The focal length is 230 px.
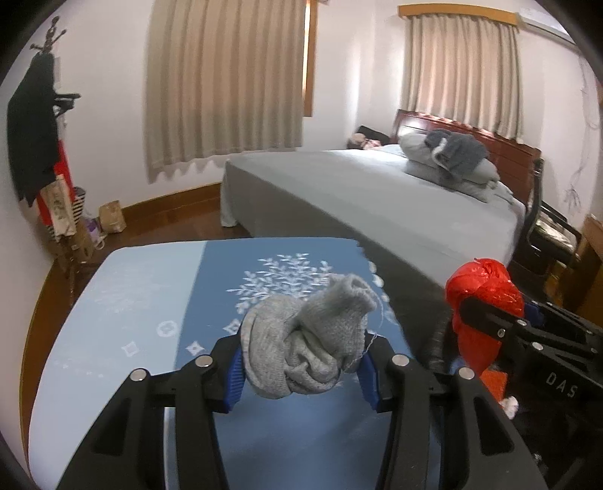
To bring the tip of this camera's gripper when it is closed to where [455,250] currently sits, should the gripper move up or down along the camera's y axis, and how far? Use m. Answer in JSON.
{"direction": "up", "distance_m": 0.053}

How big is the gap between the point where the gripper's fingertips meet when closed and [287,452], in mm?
161

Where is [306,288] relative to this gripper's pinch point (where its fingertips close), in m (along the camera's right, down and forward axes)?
(0.008, 0.017, 0.239)

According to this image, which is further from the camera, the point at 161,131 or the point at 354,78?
the point at 354,78

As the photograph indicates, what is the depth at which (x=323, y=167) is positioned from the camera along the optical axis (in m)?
1.275

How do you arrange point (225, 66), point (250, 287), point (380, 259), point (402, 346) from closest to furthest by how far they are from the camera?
point (402, 346) < point (250, 287) < point (380, 259) < point (225, 66)

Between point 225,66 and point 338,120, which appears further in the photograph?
point 338,120

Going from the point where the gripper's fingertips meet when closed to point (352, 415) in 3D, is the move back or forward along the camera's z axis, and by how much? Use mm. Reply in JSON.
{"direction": "forward", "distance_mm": 70}

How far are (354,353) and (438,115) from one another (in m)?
2.750

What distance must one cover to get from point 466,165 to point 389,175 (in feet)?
1.693

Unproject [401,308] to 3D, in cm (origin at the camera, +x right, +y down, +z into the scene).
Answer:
(29.2, 15.0, 62.3)

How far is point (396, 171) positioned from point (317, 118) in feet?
4.393

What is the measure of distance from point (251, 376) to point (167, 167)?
6.889ft

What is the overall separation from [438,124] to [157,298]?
2.775 m

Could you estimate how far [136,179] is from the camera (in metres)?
1.518

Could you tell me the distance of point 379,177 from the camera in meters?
1.235

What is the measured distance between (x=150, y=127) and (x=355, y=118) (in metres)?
2.392

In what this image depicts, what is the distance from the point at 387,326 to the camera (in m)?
0.308

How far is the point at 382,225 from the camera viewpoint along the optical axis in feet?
2.286

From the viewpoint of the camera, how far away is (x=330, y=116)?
2346 millimetres

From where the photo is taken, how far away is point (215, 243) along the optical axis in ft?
1.516

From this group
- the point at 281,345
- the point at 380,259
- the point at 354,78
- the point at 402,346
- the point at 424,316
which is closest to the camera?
the point at 281,345

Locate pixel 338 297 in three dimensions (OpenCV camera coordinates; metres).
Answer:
(0.014, 0.016, 0.088)

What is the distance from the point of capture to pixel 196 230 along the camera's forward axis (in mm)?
1632

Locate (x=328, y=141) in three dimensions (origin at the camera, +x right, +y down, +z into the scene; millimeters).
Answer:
(322, -1381, 2520)

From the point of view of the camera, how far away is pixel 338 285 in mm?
91

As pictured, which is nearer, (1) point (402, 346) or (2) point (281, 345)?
(2) point (281, 345)
